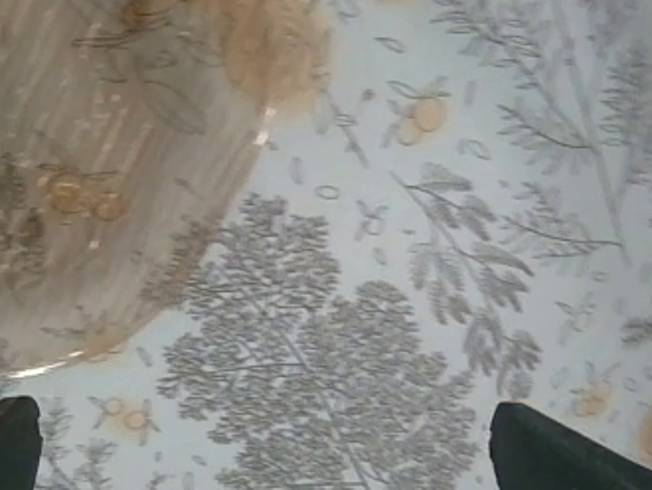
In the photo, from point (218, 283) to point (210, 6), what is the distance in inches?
3.06

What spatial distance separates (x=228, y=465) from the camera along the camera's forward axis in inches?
10.16

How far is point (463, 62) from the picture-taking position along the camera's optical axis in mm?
235

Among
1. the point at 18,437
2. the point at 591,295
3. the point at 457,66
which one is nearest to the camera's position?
the point at 18,437

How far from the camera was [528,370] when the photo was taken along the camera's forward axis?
29.0 centimetres

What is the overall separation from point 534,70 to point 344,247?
78 millimetres

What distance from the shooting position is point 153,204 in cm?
21.6

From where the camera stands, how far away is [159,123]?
209 mm

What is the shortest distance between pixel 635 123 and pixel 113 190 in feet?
0.555

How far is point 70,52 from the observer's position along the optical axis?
195 mm

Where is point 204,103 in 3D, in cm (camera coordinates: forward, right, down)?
(21.2, -3.3, -3.8)

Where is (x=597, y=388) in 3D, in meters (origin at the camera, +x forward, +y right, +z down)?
(0.307, 0.106, 0.057)

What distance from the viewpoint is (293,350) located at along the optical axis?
0.821 ft

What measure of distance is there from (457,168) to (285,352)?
0.079m

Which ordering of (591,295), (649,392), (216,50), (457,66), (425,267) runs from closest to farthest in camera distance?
(216,50)
(457,66)
(425,267)
(591,295)
(649,392)

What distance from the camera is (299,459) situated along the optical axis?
268 mm

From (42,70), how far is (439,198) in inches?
4.85

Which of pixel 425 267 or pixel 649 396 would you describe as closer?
pixel 425 267

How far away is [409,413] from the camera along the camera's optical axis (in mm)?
278

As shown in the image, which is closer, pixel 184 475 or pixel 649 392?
pixel 184 475

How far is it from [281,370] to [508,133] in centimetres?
10.3

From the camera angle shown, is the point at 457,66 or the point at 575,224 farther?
the point at 575,224

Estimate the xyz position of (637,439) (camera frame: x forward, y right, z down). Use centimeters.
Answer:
(32.7, 13.0, 8.2)
